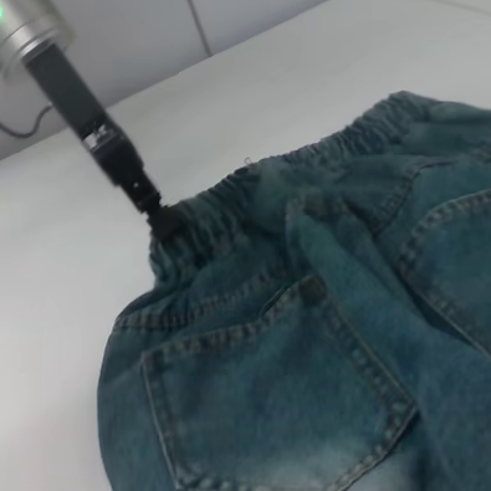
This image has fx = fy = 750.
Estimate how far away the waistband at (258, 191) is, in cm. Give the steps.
Real size ~ 23.0 cm
Endpoints: (150, 262), (411, 93)
Apparent size = sqrt((411 - 150)**2 + (262 - 93)**2) = 311 px
Depth = focal length * real size / apparent size = 750 * 23.0 / 311 = 55.5 cm
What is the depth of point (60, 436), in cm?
43.4
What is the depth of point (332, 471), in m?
0.34
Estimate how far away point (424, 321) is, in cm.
36.5
